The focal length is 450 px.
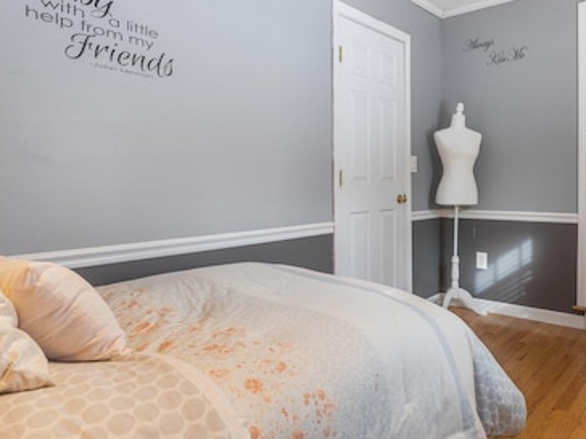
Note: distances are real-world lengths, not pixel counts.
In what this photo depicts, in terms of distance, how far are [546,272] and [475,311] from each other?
593 millimetres

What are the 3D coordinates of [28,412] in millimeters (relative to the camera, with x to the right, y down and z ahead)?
(-381, 279, 700)

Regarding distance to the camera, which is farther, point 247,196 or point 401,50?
point 401,50

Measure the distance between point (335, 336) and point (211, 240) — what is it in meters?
1.11

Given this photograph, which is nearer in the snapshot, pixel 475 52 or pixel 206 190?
pixel 206 190

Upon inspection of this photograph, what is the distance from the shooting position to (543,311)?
3120mm

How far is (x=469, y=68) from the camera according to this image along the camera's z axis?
3393 millimetres

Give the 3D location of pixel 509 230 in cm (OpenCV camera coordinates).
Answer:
(163, 8, 326)

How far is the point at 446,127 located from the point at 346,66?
4.24 ft

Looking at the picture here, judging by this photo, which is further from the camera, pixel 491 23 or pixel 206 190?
pixel 491 23

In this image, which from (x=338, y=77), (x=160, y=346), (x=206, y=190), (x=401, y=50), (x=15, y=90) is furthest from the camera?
(x=401, y=50)

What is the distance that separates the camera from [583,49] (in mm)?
2835

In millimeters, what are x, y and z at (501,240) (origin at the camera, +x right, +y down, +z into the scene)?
(1589, 155, 3299)

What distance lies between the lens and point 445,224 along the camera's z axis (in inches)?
143

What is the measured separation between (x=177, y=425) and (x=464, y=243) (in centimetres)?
318

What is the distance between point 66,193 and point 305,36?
148 centimetres

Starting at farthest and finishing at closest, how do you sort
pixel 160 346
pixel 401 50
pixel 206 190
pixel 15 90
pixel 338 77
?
pixel 401 50 > pixel 338 77 > pixel 206 190 > pixel 15 90 > pixel 160 346

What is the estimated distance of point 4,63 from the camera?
4.92 feet

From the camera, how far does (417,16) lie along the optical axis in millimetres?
3253

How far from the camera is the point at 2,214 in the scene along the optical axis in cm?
152

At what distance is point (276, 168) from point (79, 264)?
1.03 meters

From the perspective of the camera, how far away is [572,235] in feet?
9.75

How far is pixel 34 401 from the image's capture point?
0.73 meters
